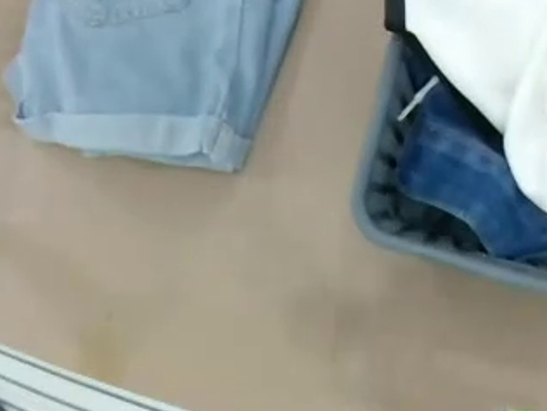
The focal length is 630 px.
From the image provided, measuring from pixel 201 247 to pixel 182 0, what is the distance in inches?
7.25

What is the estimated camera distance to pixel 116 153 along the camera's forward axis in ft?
1.459

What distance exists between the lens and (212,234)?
46.6cm

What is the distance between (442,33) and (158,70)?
0.756 feet

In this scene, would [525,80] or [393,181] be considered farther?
[393,181]

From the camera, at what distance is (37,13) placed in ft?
1.525

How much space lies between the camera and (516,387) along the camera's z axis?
40.9 centimetres

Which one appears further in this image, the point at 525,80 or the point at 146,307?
the point at 146,307

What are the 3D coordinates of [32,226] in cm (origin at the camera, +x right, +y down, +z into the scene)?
(-20.3, 1.4, 50.6)

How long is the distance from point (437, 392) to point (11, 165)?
15.36 inches

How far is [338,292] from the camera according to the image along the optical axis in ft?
1.451

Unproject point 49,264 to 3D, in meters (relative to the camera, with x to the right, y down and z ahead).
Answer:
(-0.186, 0.045, 0.501)

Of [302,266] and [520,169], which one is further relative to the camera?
[302,266]

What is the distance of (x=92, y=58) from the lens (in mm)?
454

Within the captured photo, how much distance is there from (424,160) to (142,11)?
9.74 inches

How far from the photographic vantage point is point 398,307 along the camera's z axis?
432 mm

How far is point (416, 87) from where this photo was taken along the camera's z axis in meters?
0.358

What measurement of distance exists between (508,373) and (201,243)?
0.793 ft

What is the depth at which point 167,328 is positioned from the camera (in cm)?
47.4

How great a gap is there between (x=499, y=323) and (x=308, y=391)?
146 mm

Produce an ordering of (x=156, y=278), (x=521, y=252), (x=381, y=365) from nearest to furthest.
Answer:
1. (x=521, y=252)
2. (x=381, y=365)
3. (x=156, y=278)

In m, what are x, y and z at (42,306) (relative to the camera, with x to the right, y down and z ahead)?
(-0.195, 0.079, 0.502)

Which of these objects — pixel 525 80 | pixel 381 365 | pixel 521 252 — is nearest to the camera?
pixel 525 80
